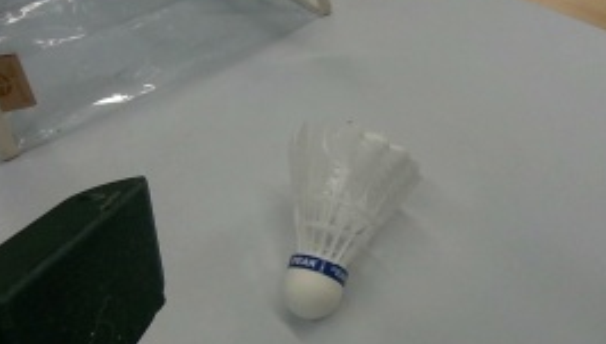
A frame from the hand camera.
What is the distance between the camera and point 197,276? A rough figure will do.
24cm

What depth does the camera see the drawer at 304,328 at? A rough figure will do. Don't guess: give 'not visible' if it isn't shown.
not visible

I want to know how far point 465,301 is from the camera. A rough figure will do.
21cm

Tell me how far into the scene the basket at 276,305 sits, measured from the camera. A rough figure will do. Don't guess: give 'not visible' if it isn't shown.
not visible

